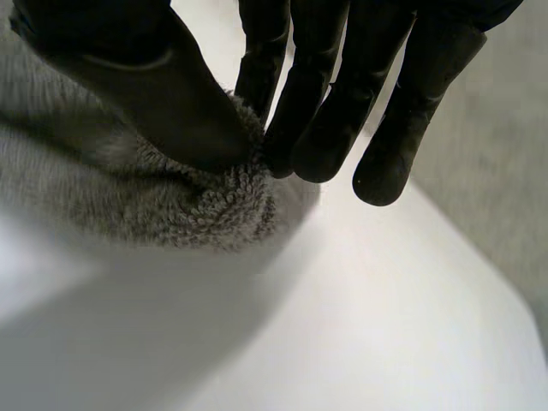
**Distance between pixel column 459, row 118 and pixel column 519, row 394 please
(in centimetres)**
40.5 centimetres.

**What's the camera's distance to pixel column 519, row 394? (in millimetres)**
346 millimetres.

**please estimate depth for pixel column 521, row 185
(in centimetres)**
54.2 centimetres.

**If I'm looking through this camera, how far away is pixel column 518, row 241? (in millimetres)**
564 millimetres.

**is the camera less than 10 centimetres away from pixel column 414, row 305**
No.

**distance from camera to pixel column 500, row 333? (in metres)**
0.417 metres.

